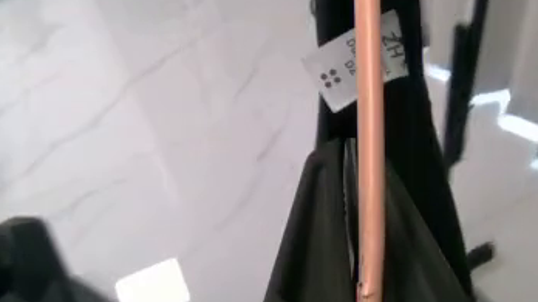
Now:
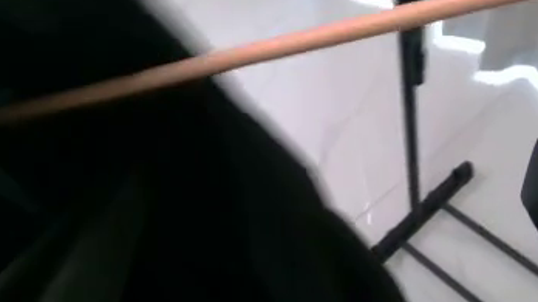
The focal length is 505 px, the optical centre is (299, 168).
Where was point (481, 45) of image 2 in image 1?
out of view
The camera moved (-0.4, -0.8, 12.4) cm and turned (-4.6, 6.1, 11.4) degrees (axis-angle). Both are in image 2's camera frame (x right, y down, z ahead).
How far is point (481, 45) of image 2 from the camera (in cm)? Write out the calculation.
Match in image 1: out of view, so can't triangulate
Depth by eye: about 150.9 cm
